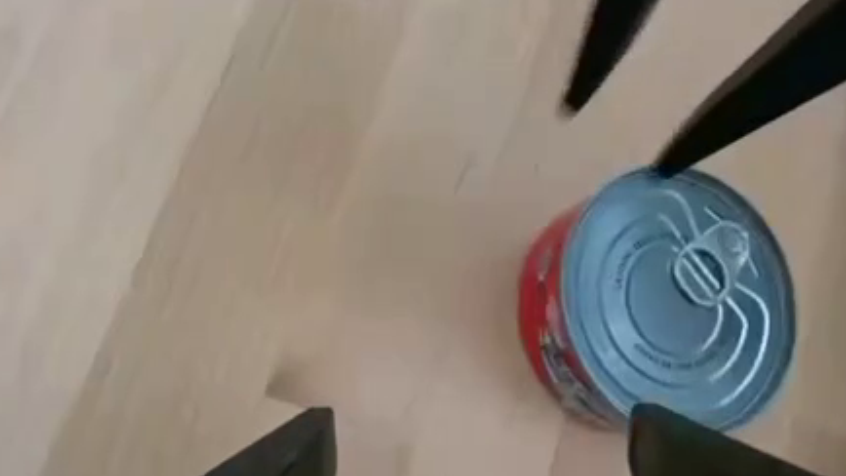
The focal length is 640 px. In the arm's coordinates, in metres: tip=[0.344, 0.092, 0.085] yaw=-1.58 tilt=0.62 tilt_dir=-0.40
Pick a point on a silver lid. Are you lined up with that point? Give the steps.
Silver lid: at (669, 311)
Where the gripper would land if it went straight down: (375, 446)
Offset right in the image ≈ 0.075 m
Offset up in the image ≈ 0.037 m
Image right, in the arm's axes = (cos(yaw), sin(yaw)) = (cos(-1.58), sin(-1.58)) = (-0.009, -1.000)
Image up, in the arm's axes = (-sin(yaw), cos(yaw)) = (1.000, -0.009)
Move = offset right × image right + offset up × image up = 0.075 × (-0.009, -1.000) + 0.037 × (1.000, -0.009) = (0.036, -0.075) m
Goal = tip + move = (0.344, 0.092) + (0.036, -0.075) = (0.380, 0.017) m
Distance to move = √(0.036² + (-0.075)²) = 0.083 m
Lined up (within 0.02 m)? 0.083 ≥ 0.02, so no
